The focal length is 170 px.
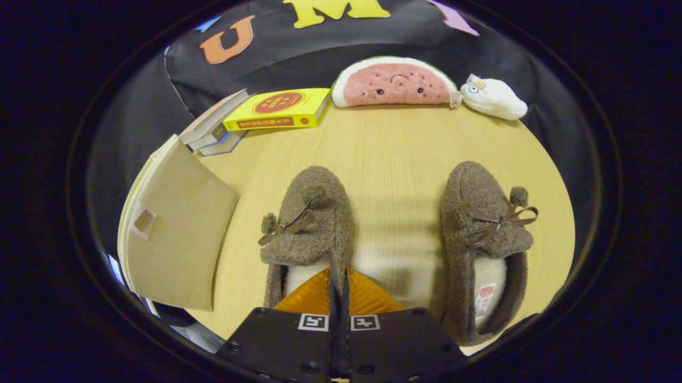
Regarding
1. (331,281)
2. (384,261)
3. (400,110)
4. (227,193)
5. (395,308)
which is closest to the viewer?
(395,308)

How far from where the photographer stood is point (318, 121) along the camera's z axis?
0.35 meters

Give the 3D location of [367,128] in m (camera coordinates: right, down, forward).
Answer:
(0.042, -0.144, 0.305)

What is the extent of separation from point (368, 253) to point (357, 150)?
181mm

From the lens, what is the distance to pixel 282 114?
0.32 metres

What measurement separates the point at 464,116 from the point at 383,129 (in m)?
0.24

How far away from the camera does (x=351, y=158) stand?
0.25 m

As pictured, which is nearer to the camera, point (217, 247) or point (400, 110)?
point (217, 247)

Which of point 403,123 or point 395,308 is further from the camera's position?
point 403,123

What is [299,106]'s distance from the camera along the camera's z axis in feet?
1.10

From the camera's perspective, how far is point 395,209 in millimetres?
186

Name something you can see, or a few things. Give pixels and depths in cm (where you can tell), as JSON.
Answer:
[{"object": "storage box", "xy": [176, 239]}, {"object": "yellow book", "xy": [277, 109], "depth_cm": 33.7}, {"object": "white plush", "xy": [493, 98]}, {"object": "watermelon plush", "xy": [394, 82], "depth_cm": 27.9}, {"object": "light wooden table", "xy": [394, 154], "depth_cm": 24.5}]

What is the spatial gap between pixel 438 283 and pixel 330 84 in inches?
29.17

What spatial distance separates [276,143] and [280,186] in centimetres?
15.3

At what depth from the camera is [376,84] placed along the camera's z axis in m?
0.29

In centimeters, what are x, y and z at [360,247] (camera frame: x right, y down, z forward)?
(1.5, 6.2, 16.5)

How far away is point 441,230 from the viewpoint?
15.9cm

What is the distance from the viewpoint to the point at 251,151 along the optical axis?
0.33 metres
